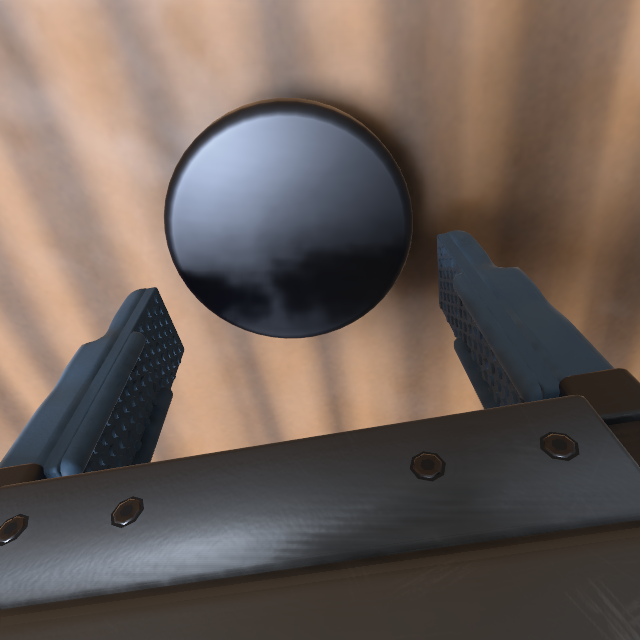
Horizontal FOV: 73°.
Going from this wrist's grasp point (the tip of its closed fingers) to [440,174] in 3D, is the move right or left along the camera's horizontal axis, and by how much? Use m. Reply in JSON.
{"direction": "right", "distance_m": 0.056}

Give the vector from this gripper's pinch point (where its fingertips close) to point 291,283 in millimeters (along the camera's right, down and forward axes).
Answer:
(-5, -5, 13)

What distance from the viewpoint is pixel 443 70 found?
0.160 meters

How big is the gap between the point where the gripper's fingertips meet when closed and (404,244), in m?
0.042

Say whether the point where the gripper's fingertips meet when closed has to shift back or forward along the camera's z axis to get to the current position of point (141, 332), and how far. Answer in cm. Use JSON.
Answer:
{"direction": "back", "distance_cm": 2.2}

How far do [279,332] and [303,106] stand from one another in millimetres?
84

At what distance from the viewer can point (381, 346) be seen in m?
0.228

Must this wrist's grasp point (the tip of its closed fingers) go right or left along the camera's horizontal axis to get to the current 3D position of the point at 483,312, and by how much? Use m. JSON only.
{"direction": "right", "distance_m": 0.045}

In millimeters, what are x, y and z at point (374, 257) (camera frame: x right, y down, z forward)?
(20, -23, 161)

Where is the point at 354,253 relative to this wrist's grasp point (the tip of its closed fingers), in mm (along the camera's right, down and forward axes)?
(19, -16, 7)

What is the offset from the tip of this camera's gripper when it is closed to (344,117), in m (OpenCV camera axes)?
(0.014, -0.055, -0.017)

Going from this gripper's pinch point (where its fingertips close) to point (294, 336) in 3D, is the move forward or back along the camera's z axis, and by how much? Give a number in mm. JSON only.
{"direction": "forward", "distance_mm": 26}

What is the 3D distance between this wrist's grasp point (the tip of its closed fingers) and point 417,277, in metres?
0.076

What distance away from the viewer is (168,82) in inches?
6.22

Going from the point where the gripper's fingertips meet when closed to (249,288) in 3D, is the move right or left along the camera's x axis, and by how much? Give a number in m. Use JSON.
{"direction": "left", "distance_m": 0.021}

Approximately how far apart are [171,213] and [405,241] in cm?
8.3

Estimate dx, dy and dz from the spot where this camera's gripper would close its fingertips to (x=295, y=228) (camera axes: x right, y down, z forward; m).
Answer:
(-0.002, -0.024, 0.001)

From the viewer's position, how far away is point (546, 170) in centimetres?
18.1

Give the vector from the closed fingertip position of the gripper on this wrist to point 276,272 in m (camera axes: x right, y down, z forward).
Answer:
(-0.010, -0.009, 0.010)

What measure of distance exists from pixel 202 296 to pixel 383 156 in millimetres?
83
